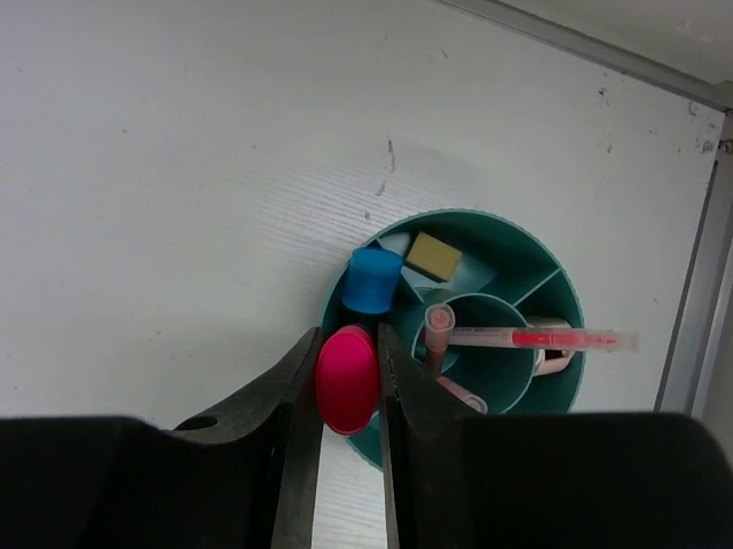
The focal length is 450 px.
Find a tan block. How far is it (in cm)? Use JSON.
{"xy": [434, 256], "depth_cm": 28.8}
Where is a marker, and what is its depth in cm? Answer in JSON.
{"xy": [348, 380], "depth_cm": 12.3}
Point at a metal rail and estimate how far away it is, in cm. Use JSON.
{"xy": [693, 309], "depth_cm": 38.2}
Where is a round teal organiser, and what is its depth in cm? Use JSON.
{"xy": [505, 247], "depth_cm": 27.4}
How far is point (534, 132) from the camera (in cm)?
34.7
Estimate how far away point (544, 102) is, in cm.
34.8
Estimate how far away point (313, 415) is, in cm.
12.6
